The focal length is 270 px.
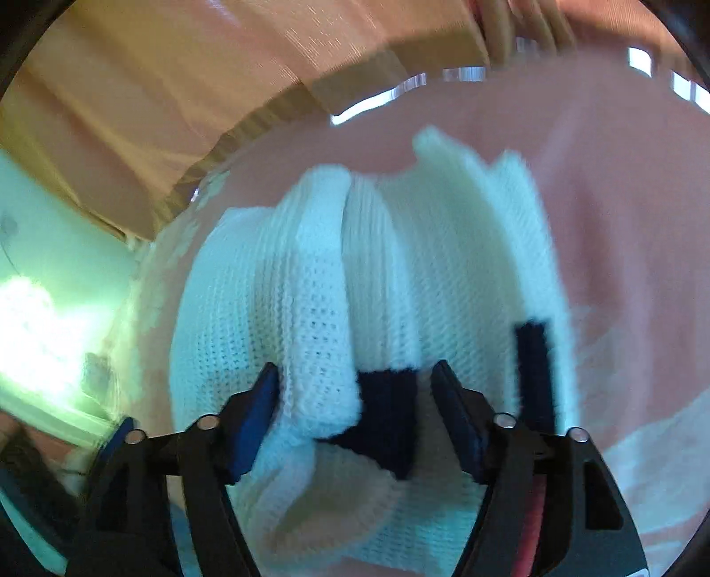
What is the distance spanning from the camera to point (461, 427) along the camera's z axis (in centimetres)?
7.6

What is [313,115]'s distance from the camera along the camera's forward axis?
1.285ft

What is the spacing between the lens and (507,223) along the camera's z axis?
0.396 feet

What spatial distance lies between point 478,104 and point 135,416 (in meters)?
0.74

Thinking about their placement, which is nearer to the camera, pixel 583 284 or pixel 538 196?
pixel 583 284

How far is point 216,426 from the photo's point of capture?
7.0cm

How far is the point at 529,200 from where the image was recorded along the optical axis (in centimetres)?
12.6

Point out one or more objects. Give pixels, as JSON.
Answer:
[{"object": "garment", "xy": [311, 289]}, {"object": "dark navy band", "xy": [386, 413]}, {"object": "pale green wall", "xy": [53, 249]}]

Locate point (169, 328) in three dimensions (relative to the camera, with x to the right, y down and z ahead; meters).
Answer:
(-0.307, 0.049, 0.379)

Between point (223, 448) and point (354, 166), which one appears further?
point (354, 166)

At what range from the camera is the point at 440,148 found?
0.15 meters

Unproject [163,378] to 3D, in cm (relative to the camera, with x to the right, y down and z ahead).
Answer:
(-29.8, 12.4, 34.0)

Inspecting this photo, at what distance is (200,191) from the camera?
1.816ft

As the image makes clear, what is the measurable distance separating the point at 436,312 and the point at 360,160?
0.23 meters

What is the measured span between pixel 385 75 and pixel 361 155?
6.13 inches

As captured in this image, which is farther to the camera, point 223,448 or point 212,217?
point 212,217

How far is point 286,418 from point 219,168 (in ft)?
1.97

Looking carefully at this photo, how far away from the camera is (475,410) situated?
0.08 metres
